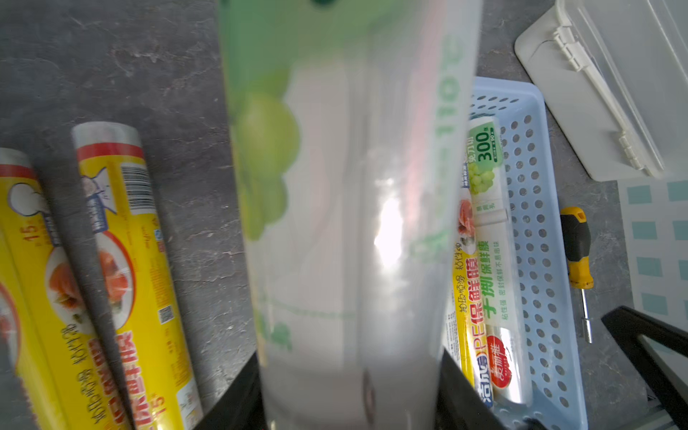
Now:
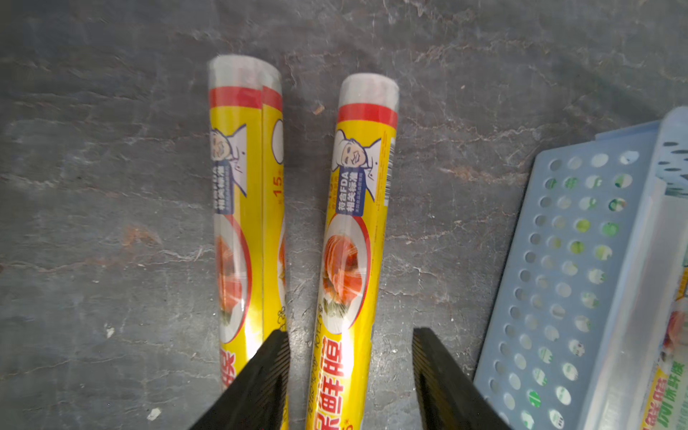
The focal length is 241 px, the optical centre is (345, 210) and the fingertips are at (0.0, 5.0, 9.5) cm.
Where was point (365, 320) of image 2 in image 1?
[143, 306]
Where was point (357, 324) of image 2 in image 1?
[134, 312]
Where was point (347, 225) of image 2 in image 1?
[100, 240]
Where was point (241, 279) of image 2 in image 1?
[6, 314]
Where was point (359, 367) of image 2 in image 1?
[149, 346]
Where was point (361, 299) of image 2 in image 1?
[132, 292]
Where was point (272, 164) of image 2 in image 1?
[15, 218]
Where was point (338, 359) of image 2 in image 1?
[127, 347]
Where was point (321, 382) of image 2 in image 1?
[124, 372]
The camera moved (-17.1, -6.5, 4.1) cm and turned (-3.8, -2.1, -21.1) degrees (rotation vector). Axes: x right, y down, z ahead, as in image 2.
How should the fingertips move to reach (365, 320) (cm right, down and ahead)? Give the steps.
In image 1: (143, 306)
Lens distortion: small
With the camera's turn undone = (143, 306) rotated by (3.8, 2.1, 21.1) degrees = (143, 212)
Parallax in x = 143 - 365 = -222 px
Pixels from centre = 143 - 345 = -202 px
Depth = (focal length * move right - pixels from centre * move ahead) / parallax = (241 * (-17.1) - (-202) * 4.1) / (-222) = (-4121.1 - (-828.2)) / (-222) = -3292.9 / (-222) = 14.8 cm
Right of the camera: about 1.2 cm
Down from the camera: about 6.4 cm
Offset = (right, down, depth) - fingertips = (1.2, 6.4, 14.8) - (0.0, 5.0, 9.5) = (1.2, 1.4, 5.3) cm
Between the fingers? no
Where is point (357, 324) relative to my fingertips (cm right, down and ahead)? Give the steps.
In image 1: (134, 312)
Lens distortion: small
With the camera's turn undone = (134, 312) rotated by (3.8, 2.1, 21.1) degrees = (133, 215)
Parallax in x = 133 - 357 = -224 px
Pixels from centre = 133 - 345 = -212 px
Depth = (focal length * move right - pixels from centre * move ahead) / parallax = (241 * (-17.1) - (-212) * 4.1) / (-224) = (-4121.1 - (-869.2)) / (-224) = -3251.9 / (-224) = 14.5 cm
Right of the camera: about 0.7 cm
Down from the camera: about 6.5 cm
Offset = (right, down, depth) - fingertips = (0.7, 6.5, 14.5) - (0.0, 5.0, 9.5) = (0.7, 1.5, 5.0) cm
Between the fingers? no
